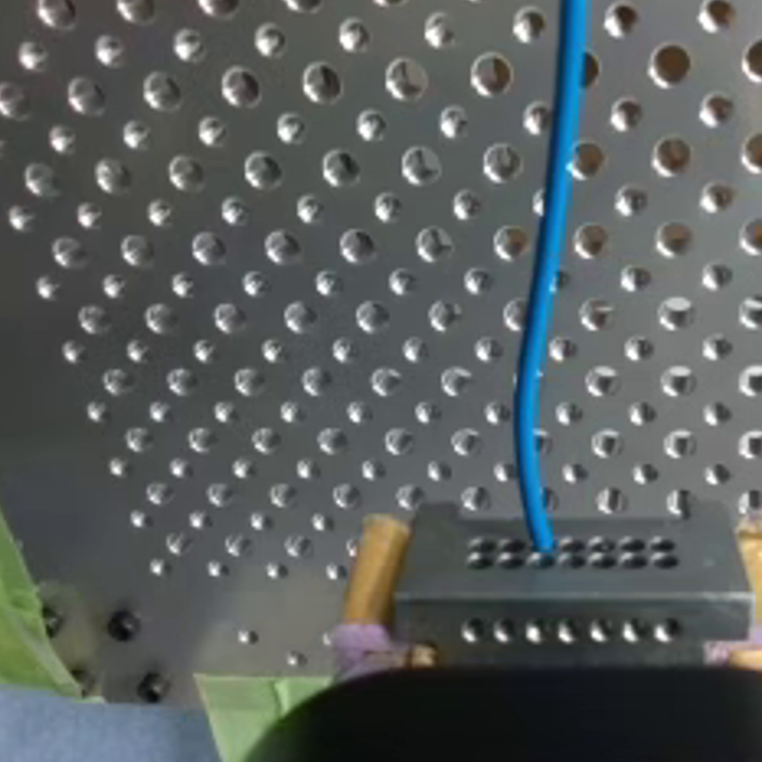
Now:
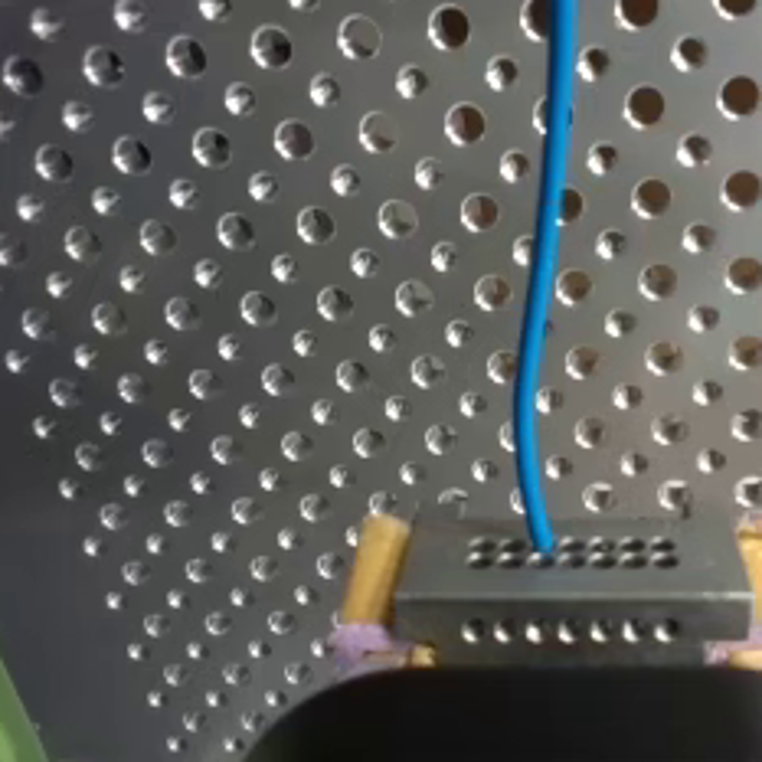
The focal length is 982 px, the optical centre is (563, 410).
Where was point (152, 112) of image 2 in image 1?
out of view
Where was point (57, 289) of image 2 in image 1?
[30, 61]
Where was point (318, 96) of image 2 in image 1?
out of view
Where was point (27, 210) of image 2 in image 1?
out of view
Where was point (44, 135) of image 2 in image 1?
out of view
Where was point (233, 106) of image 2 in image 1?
out of view
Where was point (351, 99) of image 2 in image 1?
out of view
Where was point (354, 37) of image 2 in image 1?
out of view
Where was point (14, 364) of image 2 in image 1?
out of view
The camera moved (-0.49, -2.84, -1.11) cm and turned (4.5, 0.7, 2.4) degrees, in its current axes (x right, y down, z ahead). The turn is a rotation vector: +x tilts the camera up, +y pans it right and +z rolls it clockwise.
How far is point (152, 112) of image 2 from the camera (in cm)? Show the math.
Same point in image 1: out of view, so can't triangulate
Estimated depth ~ 22.7 cm
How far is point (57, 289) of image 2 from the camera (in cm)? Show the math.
Same point in image 1: (30, 61)
Lens distortion: small
With the camera's turn undone = (30, 61) rotated by (-4.5, -0.7, -2.4) degrees = (15, 166)
Parallax in y = 166 - 289 = -123 px
Pixels from centre = 166 - 410 = -244 px
Depth = (focal length * move down - pixels from centre * move ahead) / parallax = (982 * (-2.84) - (-244) * (-1.11)) / (-123) = (-2788.88 - 270.84) / (-123) = -3059.72 / (-123) = 24.9 cm
